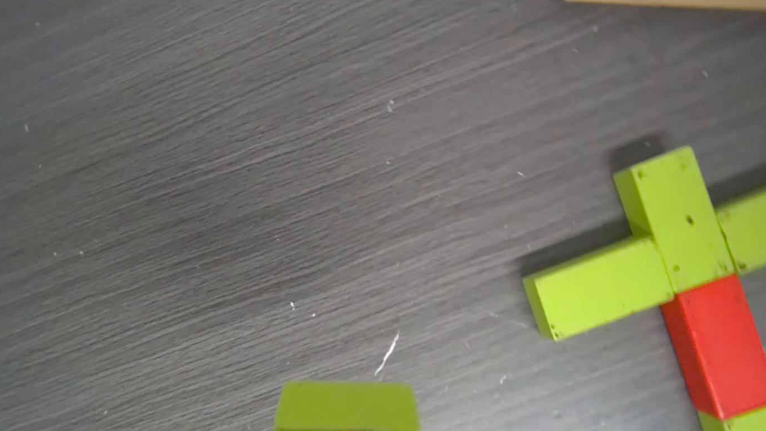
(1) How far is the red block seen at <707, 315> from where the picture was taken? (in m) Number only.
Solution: 0.174
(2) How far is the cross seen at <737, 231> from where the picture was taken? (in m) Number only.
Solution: 0.173
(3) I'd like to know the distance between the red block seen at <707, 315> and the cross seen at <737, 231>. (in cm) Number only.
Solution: 3.9
